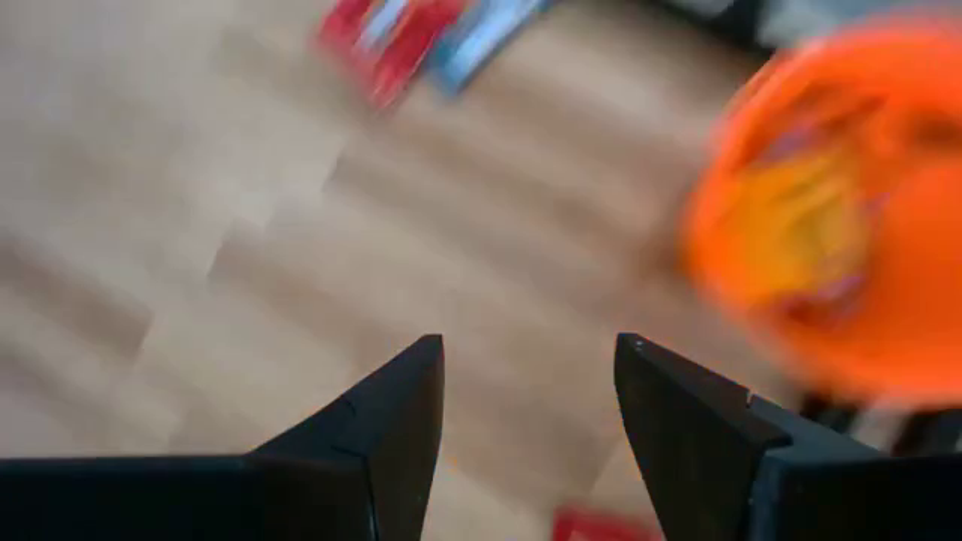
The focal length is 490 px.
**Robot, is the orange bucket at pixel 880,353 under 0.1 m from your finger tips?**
no

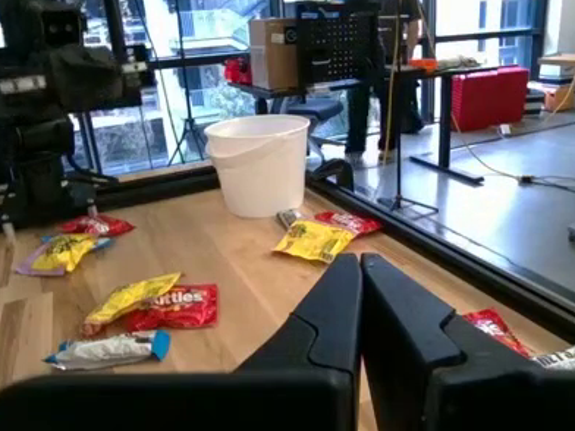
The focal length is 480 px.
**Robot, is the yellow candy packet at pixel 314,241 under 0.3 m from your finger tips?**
no

